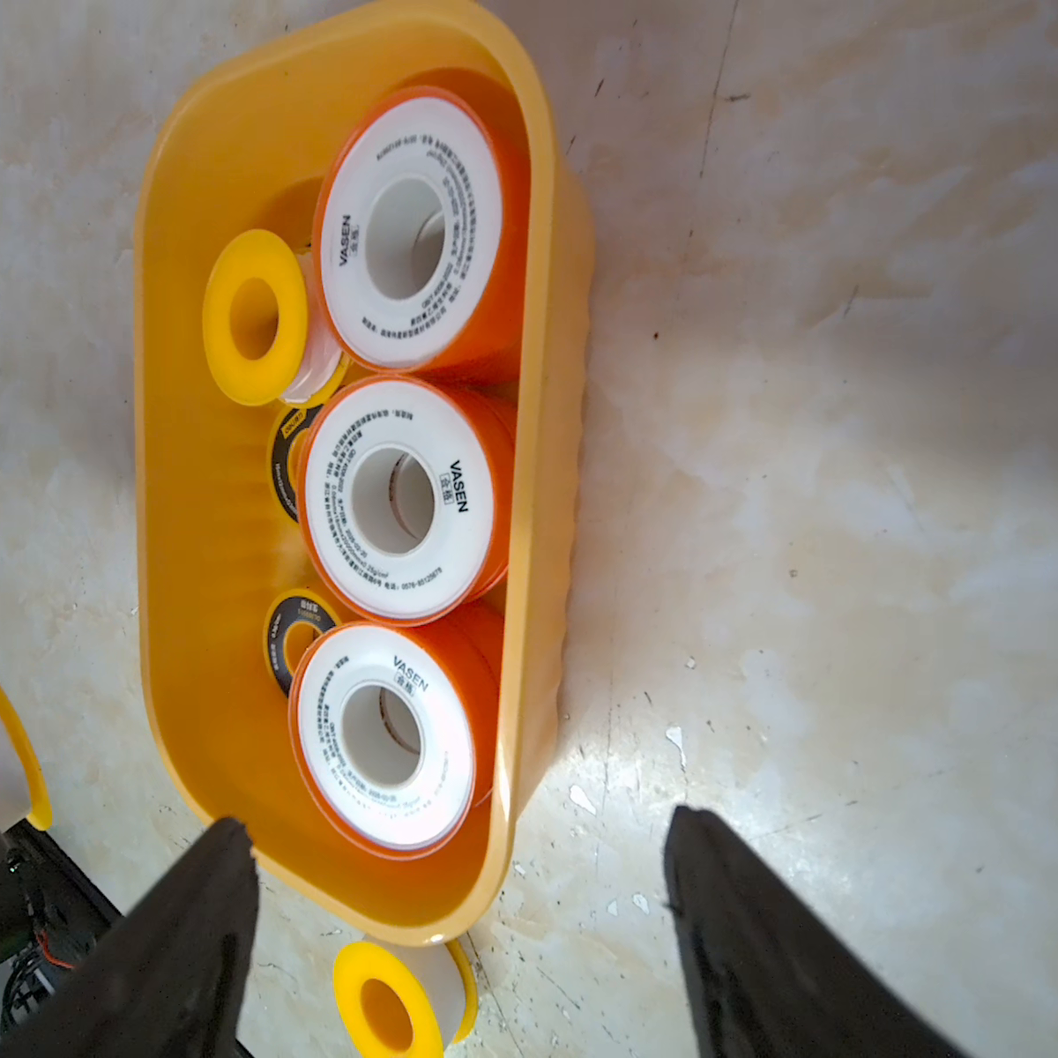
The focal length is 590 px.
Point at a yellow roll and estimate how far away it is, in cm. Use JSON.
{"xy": [403, 989], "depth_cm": 23.4}
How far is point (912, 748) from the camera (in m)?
0.161
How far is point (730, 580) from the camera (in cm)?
18.2
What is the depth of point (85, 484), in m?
0.376
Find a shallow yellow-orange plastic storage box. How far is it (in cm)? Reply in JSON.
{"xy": [262, 122], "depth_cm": 20.1}
